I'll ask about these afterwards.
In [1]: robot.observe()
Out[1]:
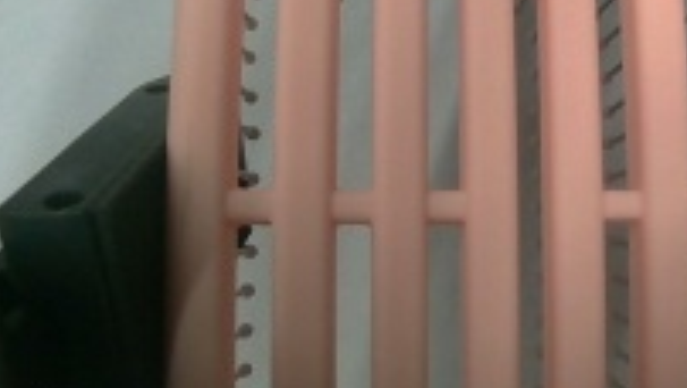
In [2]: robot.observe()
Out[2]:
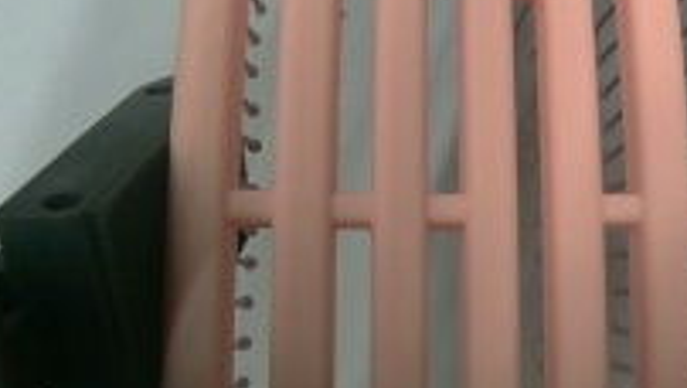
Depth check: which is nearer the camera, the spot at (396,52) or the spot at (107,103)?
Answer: The spot at (396,52).
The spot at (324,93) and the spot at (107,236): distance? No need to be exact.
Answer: 0.02 metres.
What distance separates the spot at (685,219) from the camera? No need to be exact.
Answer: 0.07 metres.
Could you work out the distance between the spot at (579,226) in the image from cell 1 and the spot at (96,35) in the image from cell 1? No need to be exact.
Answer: 0.12 metres.
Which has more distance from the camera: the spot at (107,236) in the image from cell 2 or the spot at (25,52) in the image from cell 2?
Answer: The spot at (25,52) in the image from cell 2.
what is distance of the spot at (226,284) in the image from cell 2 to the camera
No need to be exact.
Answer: 0.08 metres.
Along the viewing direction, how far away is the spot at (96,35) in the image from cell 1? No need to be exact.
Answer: 0.15 metres.
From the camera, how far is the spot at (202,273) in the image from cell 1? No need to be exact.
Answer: 0.08 metres.
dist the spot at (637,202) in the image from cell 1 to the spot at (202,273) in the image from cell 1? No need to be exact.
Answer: 0.04 metres.
